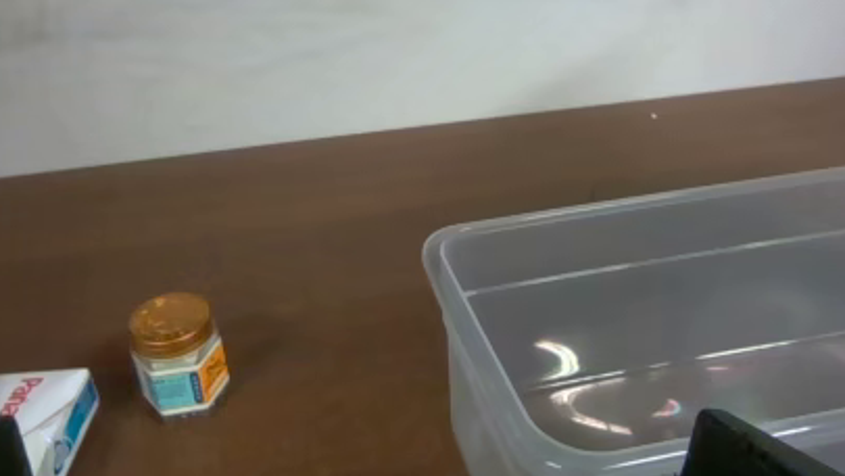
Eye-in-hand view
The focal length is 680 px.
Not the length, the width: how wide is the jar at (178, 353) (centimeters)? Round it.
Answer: About 4 cm.
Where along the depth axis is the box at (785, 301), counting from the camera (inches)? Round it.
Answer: About 13 in.
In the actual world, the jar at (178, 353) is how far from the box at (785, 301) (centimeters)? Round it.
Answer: About 30 cm.
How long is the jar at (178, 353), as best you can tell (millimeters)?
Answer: About 59 mm.
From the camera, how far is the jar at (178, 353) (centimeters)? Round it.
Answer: About 32 cm.
